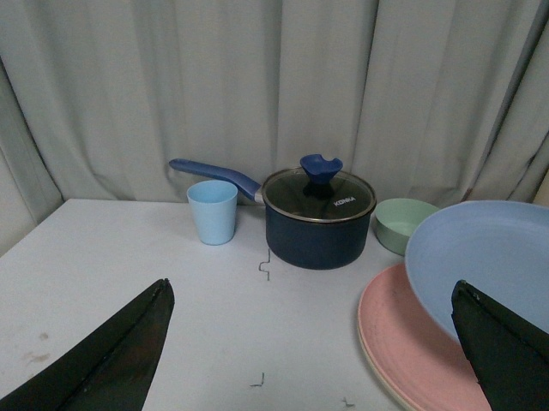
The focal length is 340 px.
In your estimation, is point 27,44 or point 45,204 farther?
point 45,204

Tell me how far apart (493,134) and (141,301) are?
24.38 inches

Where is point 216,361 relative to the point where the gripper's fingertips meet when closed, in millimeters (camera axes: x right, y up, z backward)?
(-71, -143, -268)

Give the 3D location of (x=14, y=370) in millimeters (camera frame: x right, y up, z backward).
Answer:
(-275, -169, -359)

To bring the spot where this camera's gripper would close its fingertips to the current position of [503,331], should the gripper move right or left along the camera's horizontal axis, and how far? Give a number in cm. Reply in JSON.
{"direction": "right", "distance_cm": 4.5}

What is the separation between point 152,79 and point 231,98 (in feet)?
0.394

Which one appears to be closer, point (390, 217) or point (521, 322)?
point (521, 322)

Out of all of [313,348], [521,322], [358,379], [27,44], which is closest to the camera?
[521,322]

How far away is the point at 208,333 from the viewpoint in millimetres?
402

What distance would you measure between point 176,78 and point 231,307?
0.345 metres

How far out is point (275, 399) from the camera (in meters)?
0.334

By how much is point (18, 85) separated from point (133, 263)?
323 millimetres

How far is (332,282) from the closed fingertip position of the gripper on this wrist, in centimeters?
39.4

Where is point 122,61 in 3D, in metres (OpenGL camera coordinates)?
(-0.219, 0.215, -0.489)

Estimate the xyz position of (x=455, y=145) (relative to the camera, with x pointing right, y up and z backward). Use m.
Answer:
(0.302, 0.107, -0.565)

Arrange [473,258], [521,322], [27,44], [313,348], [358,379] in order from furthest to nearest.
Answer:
[27,44]
[473,258]
[313,348]
[358,379]
[521,322]

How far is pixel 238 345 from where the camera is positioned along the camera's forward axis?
0.388 meters

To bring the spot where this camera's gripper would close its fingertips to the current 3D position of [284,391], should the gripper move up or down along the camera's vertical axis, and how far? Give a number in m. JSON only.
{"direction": "down", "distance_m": 0.160}

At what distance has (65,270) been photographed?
1.623 feet

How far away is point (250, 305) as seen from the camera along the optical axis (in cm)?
44.1

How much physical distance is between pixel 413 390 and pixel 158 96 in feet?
1.674

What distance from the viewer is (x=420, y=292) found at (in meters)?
0.348

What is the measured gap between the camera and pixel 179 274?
490 mm

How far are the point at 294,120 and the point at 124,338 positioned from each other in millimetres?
493

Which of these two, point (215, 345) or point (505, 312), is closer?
point (505, 312)

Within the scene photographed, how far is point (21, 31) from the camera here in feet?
1.535

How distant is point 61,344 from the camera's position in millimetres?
387
